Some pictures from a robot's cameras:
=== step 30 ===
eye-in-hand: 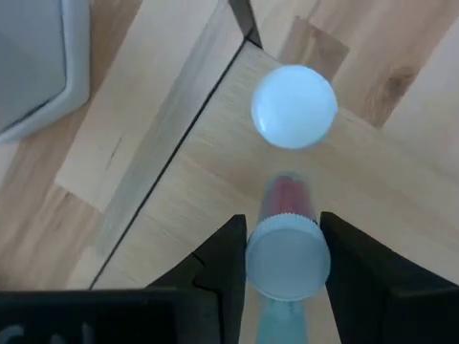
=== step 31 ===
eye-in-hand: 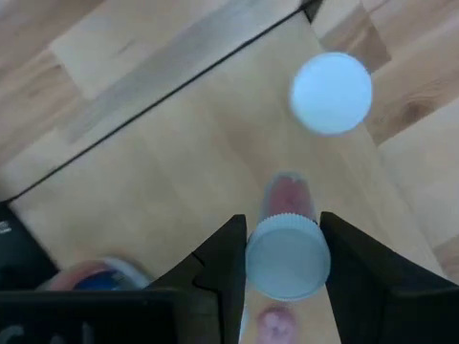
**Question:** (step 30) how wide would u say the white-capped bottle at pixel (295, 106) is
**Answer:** 2.7 centimetres

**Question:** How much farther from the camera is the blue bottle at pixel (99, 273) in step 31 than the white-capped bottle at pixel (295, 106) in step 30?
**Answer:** 7.4 centimetres

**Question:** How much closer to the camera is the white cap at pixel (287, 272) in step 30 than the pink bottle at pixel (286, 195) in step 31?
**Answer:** 3.1 centimetres

